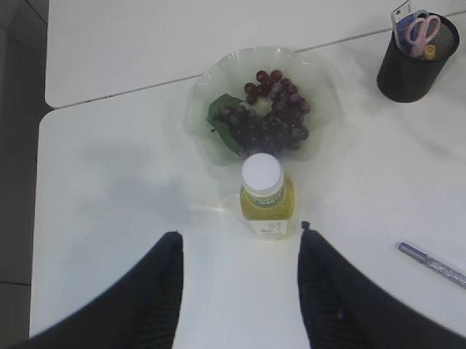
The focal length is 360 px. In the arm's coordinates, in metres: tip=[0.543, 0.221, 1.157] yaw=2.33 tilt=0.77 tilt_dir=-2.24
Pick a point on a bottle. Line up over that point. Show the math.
Bottle: pixel (267, 190)
Spot straight below the gripper: (276, 299)
Error right in the picture ≈ 0.001 m
Error up in the picture ≈ 0.088 m
Picture right, in the arm's axes = (cos(yaw), sin(yaw)) = (cos(2.33), sin(2.33)) = (-0.688, 0.725)
Picture up, in the arm's axes = (-sin(yaw), cos(yaw)) = (-0.725, -0.688)
Move = error right × picture right + error up × picture up = 0.001 × (-0.688, 0.725) + 0.088 × (-0.725, -0.688) = (-0.064, -0.060) m
New position = tip + move = (0.543, 0.221) + (-0.064, -0.060) = (0.479, 0.161) m
Length of the move = √((-0.064)² + (-0.060)²) = 0.088 m
Lined up before the move (within 0.02 m)? 0.088 ≥ 0.02, so no
